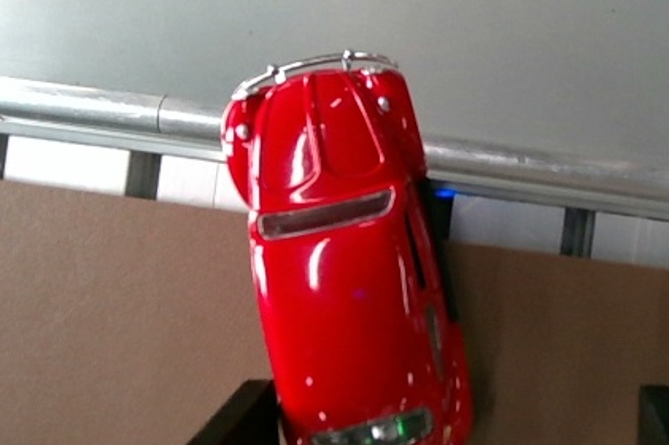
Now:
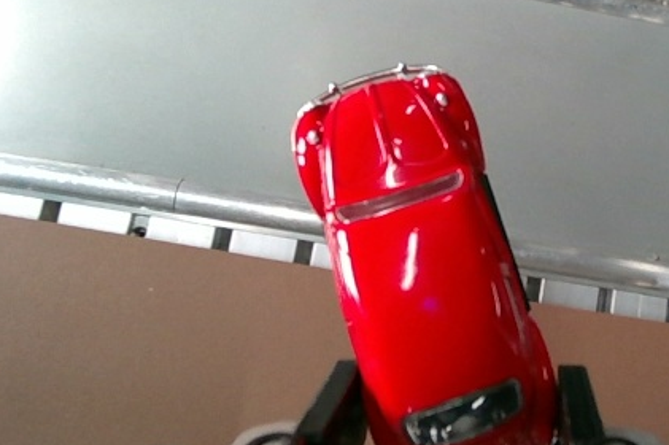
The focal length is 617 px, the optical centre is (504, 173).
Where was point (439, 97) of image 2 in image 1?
moved
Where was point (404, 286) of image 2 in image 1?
moved
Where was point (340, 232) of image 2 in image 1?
moved
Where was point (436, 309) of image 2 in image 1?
moved
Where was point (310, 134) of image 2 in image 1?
moved
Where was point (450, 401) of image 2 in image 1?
moved
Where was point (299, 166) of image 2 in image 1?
moved
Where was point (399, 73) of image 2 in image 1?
moved
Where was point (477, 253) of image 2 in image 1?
moved
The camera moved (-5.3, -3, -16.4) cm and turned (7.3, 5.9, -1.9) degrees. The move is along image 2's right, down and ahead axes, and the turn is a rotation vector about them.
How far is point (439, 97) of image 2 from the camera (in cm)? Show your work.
Match in image 1: it moved, so can't triangulate
Depth ≈ 14.7 cm
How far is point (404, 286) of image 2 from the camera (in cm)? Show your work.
Match in image 1: it moved, so can't triangulate
Depth ≈ 13.2 cm
